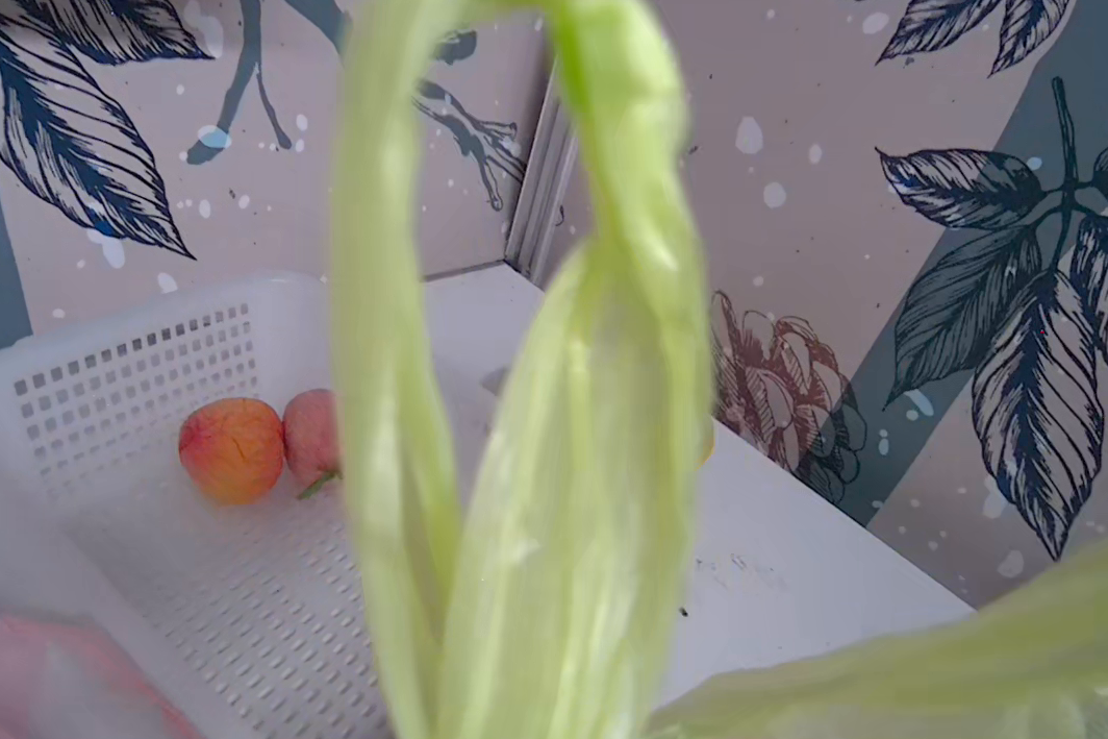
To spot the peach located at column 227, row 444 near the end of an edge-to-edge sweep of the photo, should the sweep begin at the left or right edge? right
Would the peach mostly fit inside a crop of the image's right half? no
